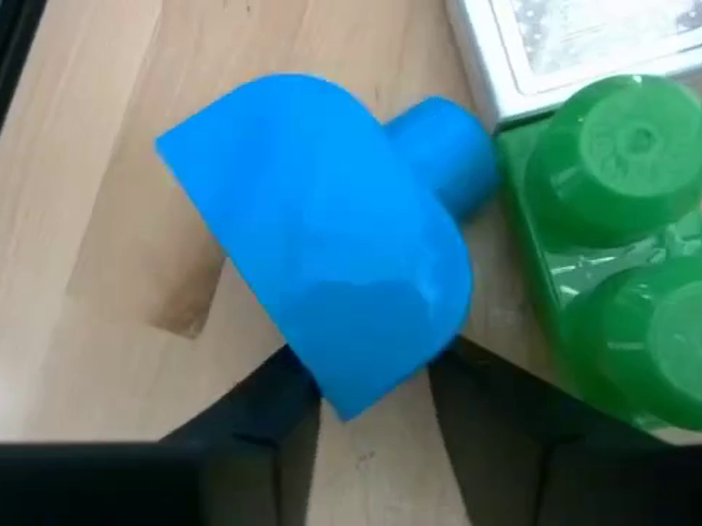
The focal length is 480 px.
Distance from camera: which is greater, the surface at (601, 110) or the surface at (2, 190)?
surface at (2, 190)
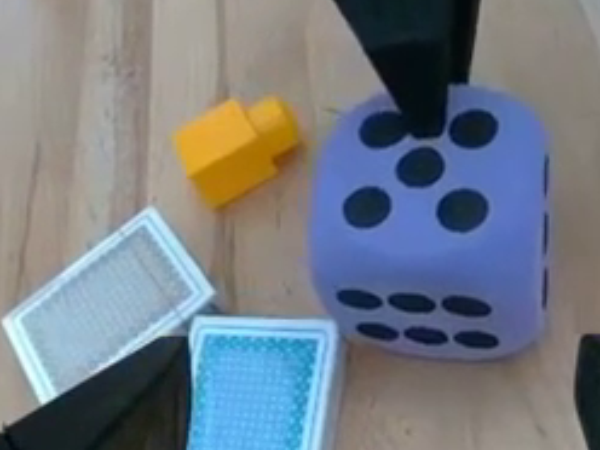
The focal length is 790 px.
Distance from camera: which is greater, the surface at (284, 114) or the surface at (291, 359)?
surface at (284, 114)
